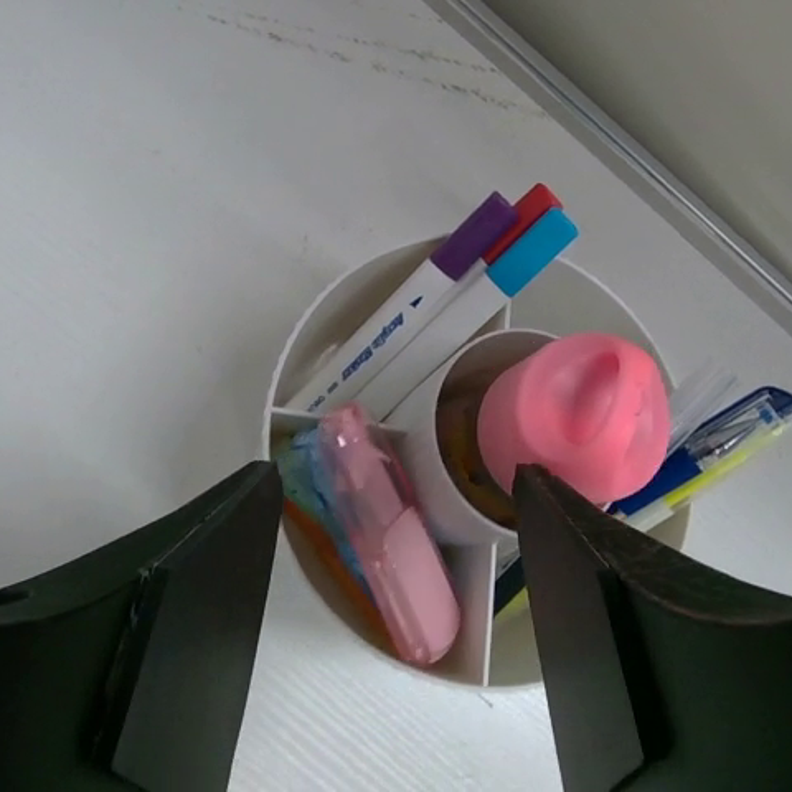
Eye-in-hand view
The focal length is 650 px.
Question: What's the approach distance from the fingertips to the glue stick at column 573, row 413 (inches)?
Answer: It's 0.4 in.

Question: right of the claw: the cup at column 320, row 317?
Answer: no

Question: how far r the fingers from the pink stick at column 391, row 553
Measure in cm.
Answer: Looks like 4.4 cm.

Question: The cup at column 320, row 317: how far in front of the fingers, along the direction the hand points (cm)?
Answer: Roughly 7.2 cm ahead of the tips.

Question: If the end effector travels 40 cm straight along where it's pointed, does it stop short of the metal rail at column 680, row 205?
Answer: no

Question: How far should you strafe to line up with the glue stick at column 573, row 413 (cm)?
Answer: 4.1 cm right, approximately.

